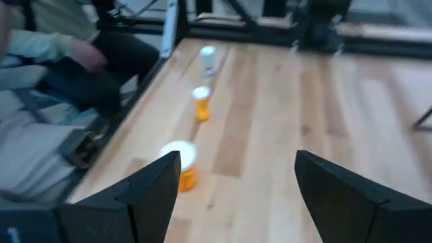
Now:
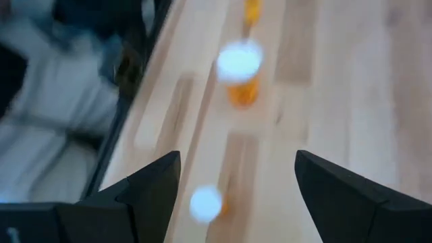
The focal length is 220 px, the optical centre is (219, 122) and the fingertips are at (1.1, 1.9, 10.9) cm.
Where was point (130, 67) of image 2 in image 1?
[90, 145]
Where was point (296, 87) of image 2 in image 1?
[229, 178]
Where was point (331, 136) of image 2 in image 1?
[253, 225]
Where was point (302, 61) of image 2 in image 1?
[236, 156]
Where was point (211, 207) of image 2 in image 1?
out of view
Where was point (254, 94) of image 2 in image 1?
[192, 182]
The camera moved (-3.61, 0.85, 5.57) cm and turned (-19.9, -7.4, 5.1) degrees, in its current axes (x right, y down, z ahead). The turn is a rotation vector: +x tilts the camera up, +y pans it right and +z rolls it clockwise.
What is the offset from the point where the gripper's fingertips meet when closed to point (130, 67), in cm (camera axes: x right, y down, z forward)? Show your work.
Same point in image 1: (90, 145)
Lens distortion: small, but the shift is too small to rely on once the turn is undone
Depth: about 29.2 cm
Right of the camera = (x - centre x) * depth / focal length = (130 - 219) * 29.2 / 220 = -11.8 cm
Down from the camera = (y - centre y) * depth / focal length = (67 - 122) * 29.2 / 220 = -7.3 cm
Offset = (right, down, depth) - fingertips = (-11.8, -7.3, 29.2) - (1.1, 1.9, 10.9) = (-12.9, -9.2, 18.3) cm
Between the fingers? no
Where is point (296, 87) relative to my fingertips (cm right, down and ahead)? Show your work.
Same point in image 1: (229, 178)
Lens distortion: small
With the camera's turn undone = (229, 178) rotated by (19.9, 7.4, -5.1) degrees = (259, 98)
Parallax in x = 259 - 296 = -37 px
Pixels from centre = 259 - 219 = 40 px
Depth = (focal length * move right - pixels from centre * move ahead) / parallax = (220 * (-3.61) - 40 * 5.57) / (-37) = (-794.2 - 222.8) / (-37) = -1017 / (-37) = 27.5 cm
Right of the camera = (x - centre x) * depth / focal length = (296 - 219) * 27.5 / 220 = 9.6 cm
Down from the camera = (y - centre y) * depth / focal length = (87 - 122) * 27.5 / 220 = -4.4 cm
Offset = (right, down, depth) - fingertips = (9.6, -4.4, 27.5) - (1.1, 1.9, 10.9) = (8.5, -6.3, 16.6) cm
Between the fingers? no
